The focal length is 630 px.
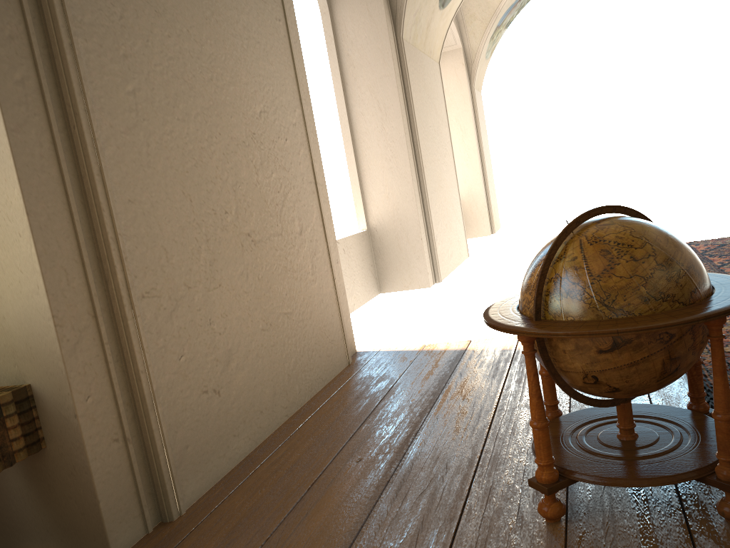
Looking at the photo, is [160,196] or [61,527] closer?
[61,527]

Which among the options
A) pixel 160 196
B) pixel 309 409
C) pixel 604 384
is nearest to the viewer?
pixel 604 384

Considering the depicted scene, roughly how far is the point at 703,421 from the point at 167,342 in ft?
10.1

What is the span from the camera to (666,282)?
2758 millimetres

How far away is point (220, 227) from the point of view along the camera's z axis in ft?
15.2

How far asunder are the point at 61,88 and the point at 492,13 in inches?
610

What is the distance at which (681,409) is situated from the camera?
349cm

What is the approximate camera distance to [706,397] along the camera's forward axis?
412cm

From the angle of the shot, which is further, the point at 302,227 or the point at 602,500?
the point at 302,227

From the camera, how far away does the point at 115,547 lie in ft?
11.3

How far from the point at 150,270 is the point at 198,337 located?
612 millimetres

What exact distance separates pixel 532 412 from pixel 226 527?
1.85 m

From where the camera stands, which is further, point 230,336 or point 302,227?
point 302,227

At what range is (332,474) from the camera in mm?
4036

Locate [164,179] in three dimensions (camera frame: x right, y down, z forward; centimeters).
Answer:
(-130, -69, 408)

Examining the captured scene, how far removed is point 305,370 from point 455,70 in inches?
550

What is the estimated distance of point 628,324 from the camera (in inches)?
103

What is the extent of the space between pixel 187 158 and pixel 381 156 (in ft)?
21.5

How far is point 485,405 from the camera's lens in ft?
15.6

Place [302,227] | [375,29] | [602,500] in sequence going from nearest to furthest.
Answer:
1. [602,500]
2. [302,227]
3. [375,29]

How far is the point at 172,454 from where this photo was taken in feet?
12.6

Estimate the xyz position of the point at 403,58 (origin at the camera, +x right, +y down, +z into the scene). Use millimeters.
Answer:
(650, -3821, 10578)

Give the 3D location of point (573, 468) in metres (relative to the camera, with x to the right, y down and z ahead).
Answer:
(1.00, 0.88, 3.05)
